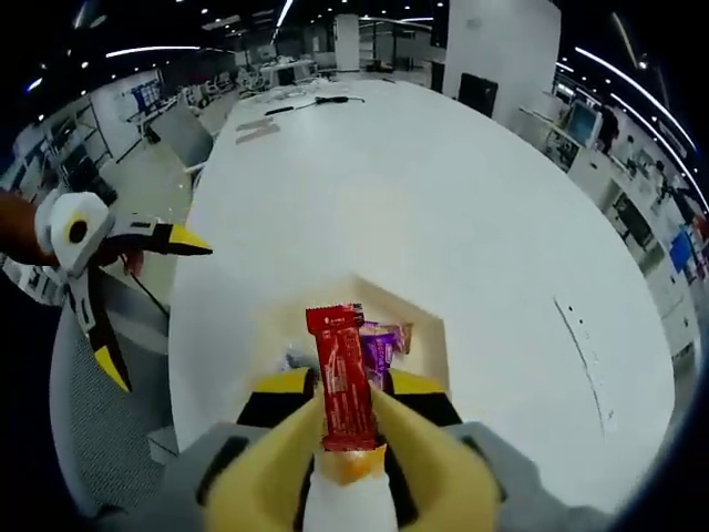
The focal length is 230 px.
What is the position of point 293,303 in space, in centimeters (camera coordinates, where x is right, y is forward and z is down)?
(-6.4, 25.2, 3.8)

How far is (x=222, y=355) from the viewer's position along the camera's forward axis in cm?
23.7

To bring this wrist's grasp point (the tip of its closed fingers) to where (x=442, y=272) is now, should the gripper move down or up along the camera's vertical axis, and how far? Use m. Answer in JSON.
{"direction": "up", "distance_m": 0.051}

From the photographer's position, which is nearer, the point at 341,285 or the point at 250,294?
the point at 341,285

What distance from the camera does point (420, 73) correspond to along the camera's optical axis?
3.955 meters

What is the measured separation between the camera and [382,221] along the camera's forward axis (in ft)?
1.177

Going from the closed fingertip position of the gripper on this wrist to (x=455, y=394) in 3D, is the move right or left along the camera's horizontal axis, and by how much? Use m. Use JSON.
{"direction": "right", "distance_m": 0.103}

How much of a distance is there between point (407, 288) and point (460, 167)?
0.368 m

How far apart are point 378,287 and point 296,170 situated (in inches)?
13.42

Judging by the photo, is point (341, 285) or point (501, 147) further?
point (501, 147)

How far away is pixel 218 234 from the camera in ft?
1.161

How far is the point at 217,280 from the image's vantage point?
299mm

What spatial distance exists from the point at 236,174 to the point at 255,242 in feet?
0.819

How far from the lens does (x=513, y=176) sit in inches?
18.40

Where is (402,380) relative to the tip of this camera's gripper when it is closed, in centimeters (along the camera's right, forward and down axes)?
(1.1, -3.7, -0.7)

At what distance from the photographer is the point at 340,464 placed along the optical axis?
0.525ft

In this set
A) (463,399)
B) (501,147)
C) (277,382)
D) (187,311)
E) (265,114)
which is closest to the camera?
(277,382)

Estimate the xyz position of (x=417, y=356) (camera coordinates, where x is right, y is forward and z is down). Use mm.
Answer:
(71, 230, 94)

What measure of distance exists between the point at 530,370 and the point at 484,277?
0.149 meters

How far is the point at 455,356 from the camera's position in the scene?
0.235m

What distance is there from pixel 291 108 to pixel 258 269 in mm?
793

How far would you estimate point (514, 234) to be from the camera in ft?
1.135

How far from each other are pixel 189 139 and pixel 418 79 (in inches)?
198.09

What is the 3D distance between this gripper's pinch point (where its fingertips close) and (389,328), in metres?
0.109

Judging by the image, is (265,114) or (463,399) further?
(265,114)

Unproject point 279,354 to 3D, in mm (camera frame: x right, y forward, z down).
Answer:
(-76, 229, 91)

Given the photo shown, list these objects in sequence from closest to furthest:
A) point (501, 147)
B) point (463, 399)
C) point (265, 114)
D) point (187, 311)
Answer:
point (463, 399) < point (187, 311) < point (501, 147) < point (265, 114)
